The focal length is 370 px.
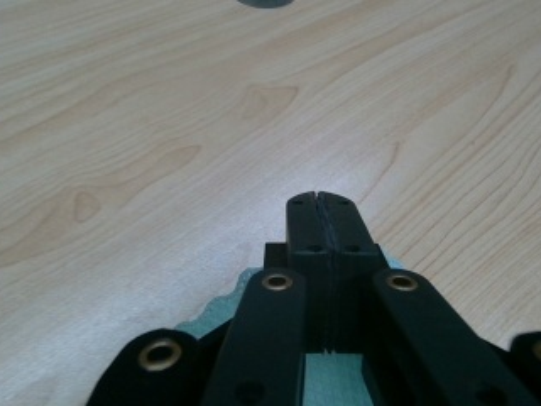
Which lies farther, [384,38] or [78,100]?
[384,38]

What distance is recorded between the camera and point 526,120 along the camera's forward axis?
209 mm

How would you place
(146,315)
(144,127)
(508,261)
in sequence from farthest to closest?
1. (144,127)
2. (508,261)
3. (146,315)

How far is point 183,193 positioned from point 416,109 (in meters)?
0.138

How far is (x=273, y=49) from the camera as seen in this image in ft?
0.734

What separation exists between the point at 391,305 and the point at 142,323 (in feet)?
0.350

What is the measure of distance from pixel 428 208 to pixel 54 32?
0.231 meters

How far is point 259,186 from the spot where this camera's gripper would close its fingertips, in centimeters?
6.6

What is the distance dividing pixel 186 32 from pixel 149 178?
107 mm

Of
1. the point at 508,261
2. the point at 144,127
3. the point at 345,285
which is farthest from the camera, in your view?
the point at 144,127

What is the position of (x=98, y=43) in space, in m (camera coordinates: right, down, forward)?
(-0.100, -0.093, 0.216)

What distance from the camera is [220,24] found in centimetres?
23.2

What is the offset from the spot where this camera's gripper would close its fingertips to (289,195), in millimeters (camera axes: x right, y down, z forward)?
(-4, -11, 60)

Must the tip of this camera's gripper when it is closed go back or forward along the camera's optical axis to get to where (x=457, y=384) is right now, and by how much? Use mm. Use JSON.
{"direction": "back", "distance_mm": 65}

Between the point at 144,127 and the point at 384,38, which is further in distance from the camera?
the point at 384,38

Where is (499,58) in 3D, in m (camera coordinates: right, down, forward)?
(0.151, -0.095, 0.236)

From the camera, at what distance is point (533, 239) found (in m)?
0.170

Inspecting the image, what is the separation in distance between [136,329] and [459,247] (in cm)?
14.2

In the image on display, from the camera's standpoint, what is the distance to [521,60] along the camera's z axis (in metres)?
0.237

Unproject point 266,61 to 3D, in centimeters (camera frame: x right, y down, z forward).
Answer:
(-0.2, -8.4, 21.8)

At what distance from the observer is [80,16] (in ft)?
0.743

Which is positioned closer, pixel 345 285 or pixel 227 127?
pixel 345 285

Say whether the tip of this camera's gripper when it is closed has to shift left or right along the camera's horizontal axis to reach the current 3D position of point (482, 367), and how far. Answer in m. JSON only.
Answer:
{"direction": "right", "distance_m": 0.018}

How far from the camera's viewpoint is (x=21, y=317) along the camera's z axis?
139 mm

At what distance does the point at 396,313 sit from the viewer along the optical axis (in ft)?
0.209

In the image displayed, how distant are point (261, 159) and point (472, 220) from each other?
0.348 feet

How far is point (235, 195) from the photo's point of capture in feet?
0.563
